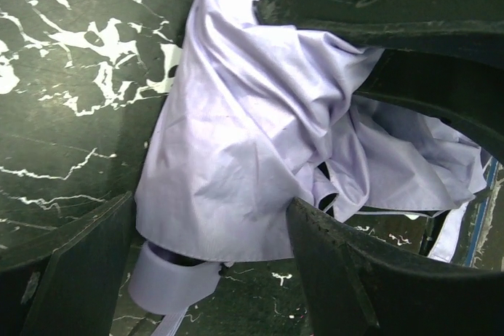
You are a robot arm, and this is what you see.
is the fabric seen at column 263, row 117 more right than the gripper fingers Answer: Yes
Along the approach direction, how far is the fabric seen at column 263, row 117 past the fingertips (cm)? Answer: 1.1 cm
